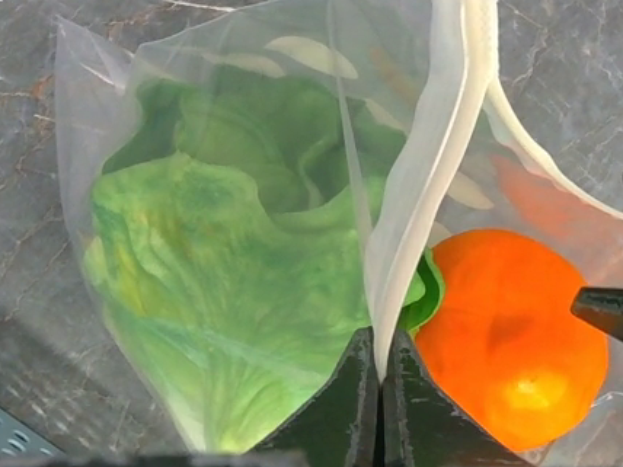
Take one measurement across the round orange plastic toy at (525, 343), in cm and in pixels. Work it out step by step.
Physical span ≈ 7.4 cm
Edge pixels: (433, 259), (590, 404)
Apparent span = √((590 − 433)² + (404 − 259)²) = 214 px
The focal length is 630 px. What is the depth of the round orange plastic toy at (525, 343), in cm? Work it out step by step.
Distance from the camera = focal length × physical span ÷ apparent span = 630 × 7.4 ÷ 214 = 21.8 cm
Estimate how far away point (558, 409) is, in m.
0.212
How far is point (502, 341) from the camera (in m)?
0.211
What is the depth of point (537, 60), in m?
0.415
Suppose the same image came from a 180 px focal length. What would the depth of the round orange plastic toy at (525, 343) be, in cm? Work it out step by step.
Distance from the camera = focal length × physical span ÷ apparent span = 180 × 7.4 ÷ 214 = 6.2 cm
